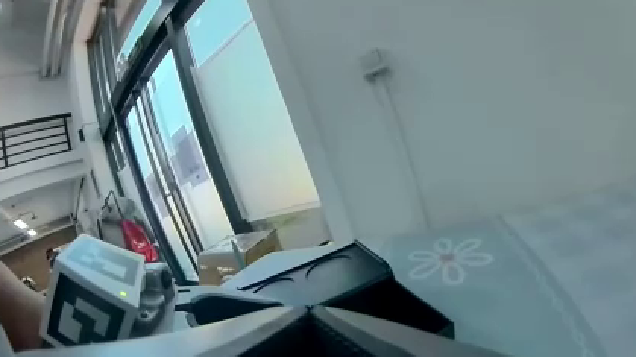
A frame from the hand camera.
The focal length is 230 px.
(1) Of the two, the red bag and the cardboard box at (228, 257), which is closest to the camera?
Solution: I'd say the cardboard box.
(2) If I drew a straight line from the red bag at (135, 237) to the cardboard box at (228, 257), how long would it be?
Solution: Approximately 1.741 m.
